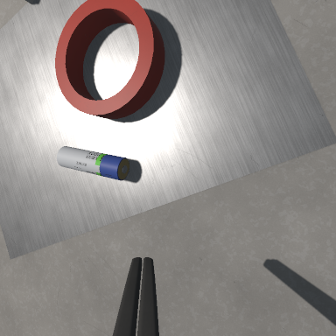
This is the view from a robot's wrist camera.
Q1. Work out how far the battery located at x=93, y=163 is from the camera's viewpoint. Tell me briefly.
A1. Close to 0.214 m.

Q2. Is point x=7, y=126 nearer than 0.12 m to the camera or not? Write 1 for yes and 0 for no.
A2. 0

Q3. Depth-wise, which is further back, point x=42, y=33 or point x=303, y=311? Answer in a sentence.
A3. The more distant is point x=42, y=33.

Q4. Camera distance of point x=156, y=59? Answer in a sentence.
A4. I'd estimate 0.194 m.

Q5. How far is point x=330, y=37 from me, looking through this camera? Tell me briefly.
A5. About 0.169 m from the camera.

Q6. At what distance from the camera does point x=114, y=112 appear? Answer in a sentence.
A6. I'd say 0.204 m.

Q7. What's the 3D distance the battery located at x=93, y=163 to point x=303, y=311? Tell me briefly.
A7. Around 0.197 m, point to point.

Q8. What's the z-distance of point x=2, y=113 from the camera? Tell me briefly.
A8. 0.284 m, roughly.

